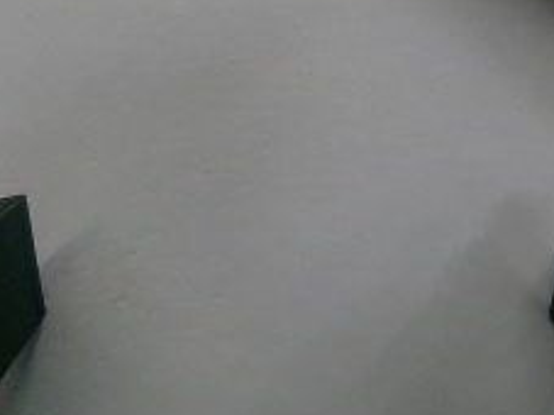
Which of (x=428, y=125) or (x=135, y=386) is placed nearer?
(x=135, y=386)

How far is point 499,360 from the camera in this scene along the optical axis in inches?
3.75

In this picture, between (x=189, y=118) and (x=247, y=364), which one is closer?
(x=247, y=364)

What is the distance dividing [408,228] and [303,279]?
0.02 meters

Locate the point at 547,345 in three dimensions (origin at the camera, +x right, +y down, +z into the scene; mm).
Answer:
(50, 25, 97)

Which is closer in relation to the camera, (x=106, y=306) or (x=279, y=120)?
(x=106, y=306)

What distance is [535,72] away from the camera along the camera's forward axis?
0.13 metres

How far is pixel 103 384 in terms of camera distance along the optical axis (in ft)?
0.30

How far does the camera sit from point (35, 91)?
117 mm

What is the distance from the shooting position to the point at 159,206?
10.6cm

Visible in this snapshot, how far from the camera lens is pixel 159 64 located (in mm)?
122

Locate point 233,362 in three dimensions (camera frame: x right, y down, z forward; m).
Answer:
(-0.008, 0.028, 0.093)

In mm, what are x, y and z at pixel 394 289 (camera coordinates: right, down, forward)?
(22, 16, 101)

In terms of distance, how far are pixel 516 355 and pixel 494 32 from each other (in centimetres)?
7.8

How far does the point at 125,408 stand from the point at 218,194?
0.04 metres

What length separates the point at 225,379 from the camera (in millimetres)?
92

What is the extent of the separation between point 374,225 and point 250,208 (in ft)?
0.08

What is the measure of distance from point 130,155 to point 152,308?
0.03 meters

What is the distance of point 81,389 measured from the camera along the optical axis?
0.294ft

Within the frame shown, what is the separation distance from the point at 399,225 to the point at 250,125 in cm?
3.8

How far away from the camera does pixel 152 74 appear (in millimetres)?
120
